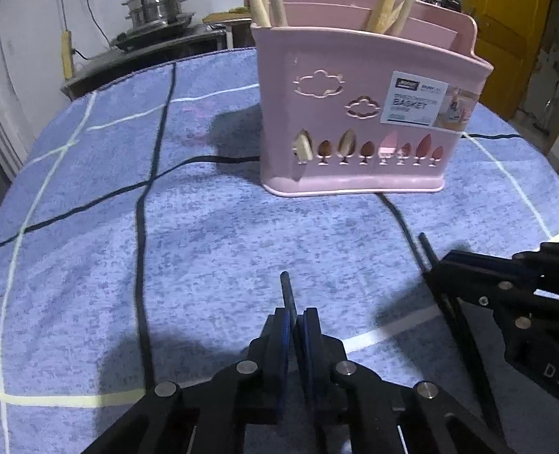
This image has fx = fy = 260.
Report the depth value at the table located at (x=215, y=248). 14.9 cm
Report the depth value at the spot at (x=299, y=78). 11.8 cm
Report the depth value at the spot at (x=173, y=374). 10.6 cm
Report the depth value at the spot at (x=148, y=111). 27.5 cm
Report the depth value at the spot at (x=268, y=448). 8.6 cm
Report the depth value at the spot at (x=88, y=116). 30.2 cm
